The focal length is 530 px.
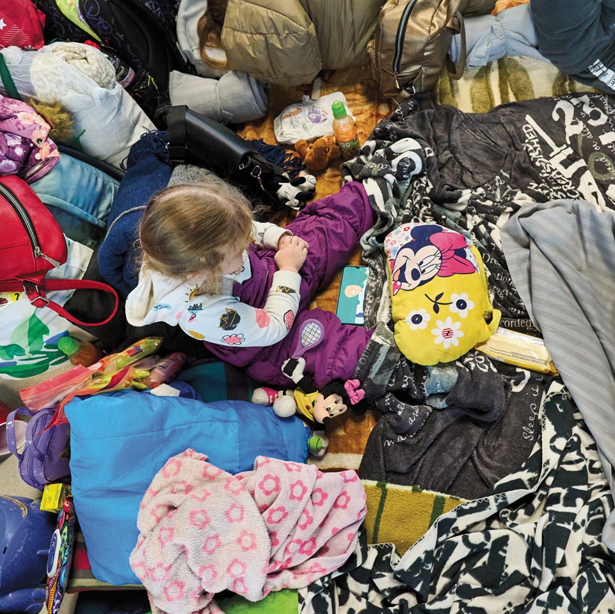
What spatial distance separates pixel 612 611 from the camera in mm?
995

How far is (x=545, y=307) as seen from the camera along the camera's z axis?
126 cm

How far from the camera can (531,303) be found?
130 cm

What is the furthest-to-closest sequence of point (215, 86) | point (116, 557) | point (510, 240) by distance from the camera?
point (215, 86) → point (510, 240) → point (116, 557)

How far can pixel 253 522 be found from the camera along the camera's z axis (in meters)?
1.04

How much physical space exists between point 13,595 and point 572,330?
1394mm

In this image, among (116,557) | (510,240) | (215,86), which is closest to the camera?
(116,557)

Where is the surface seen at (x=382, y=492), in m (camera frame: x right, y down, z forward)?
(0.17, 0.41, 1.19)

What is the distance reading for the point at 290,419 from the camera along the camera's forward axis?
4.28 ft

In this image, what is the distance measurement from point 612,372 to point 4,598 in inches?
57.0

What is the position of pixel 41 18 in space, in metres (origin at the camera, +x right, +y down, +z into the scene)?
(-0.80, -0.86, 1.60)

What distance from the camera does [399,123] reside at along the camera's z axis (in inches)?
61.6

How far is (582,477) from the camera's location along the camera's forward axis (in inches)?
44.8

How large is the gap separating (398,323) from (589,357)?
436 mm

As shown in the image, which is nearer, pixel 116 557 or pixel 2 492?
pixel 116 557

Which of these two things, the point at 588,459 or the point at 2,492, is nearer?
the point at 588,459

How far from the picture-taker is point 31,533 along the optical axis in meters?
1.22

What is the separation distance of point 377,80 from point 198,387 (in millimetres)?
1074

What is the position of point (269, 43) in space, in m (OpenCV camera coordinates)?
(-0.11, -0.75, 1.52)

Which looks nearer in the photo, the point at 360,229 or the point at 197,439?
the point at 197,439

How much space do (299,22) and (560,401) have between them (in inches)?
47.4

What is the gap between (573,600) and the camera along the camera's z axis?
40.1 inches

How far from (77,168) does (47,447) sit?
730 mm
